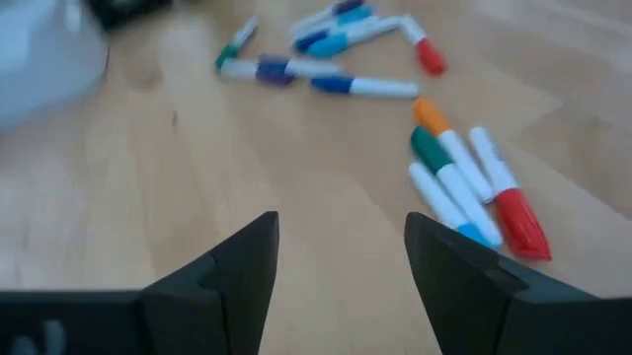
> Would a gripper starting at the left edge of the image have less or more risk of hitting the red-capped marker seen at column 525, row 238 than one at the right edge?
Less.
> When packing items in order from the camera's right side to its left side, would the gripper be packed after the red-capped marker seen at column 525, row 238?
Yes.
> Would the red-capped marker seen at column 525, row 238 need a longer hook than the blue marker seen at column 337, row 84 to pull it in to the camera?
No.
